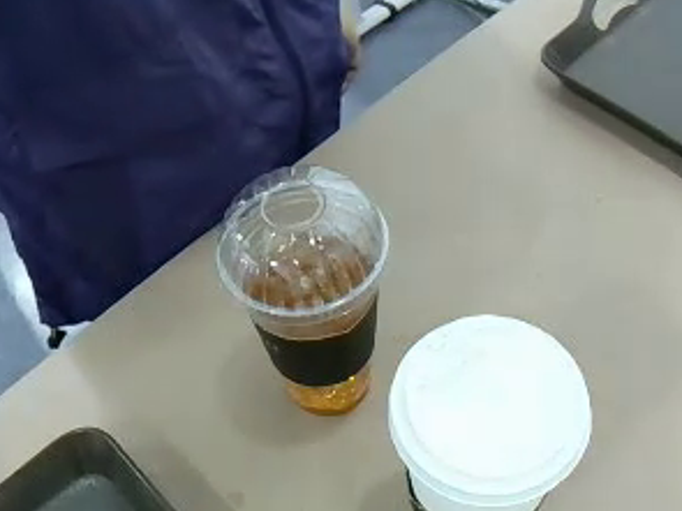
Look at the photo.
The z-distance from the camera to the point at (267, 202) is 44.1 cm.
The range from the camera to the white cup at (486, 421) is 35.2 cm.
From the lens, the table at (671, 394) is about 53.3 cm away.
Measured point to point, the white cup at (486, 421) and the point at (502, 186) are 33.2 cm apart.
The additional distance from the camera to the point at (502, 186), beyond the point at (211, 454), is 11.9 cm.
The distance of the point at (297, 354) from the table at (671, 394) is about 25.9 cm.
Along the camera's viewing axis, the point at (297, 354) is 47.2 cm out.
